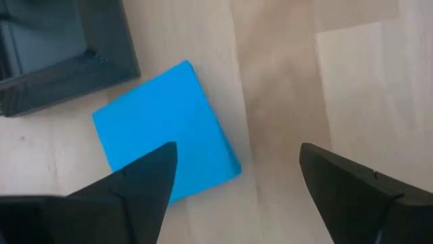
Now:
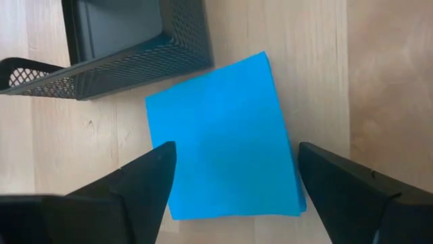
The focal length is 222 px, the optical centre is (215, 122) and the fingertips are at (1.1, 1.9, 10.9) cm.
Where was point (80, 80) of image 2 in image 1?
[10, 96]
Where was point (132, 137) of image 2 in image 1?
[71, 149]
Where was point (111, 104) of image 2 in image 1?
[47, 119]
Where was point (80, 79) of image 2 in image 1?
[10, 94]
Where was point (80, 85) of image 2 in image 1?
[11, 100]
